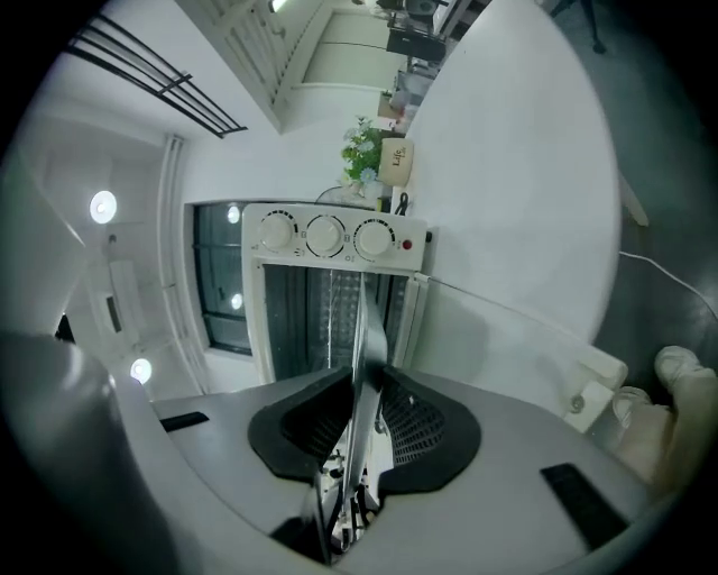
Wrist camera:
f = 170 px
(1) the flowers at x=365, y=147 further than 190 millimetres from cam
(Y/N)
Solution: Y
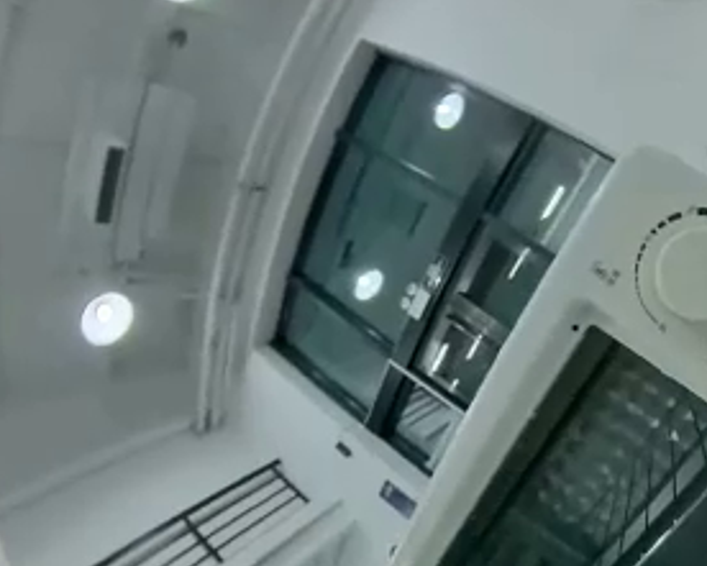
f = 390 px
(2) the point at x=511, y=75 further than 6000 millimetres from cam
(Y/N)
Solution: N
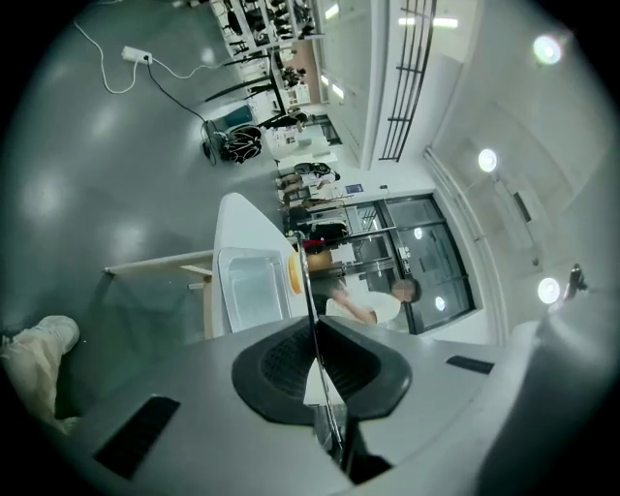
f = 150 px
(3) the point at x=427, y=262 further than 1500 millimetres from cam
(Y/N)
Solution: Y
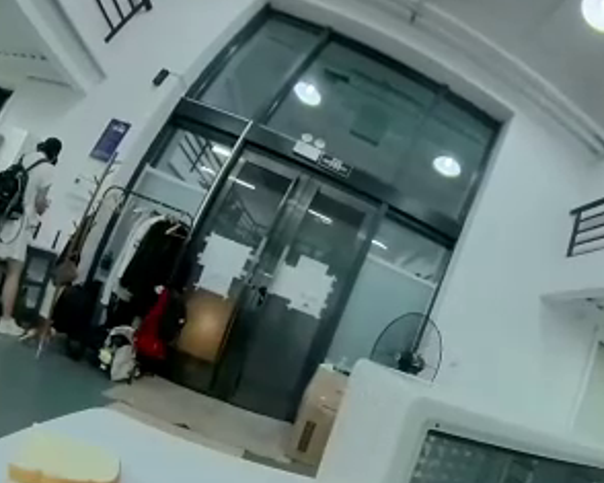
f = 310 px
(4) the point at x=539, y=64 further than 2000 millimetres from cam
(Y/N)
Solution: Y
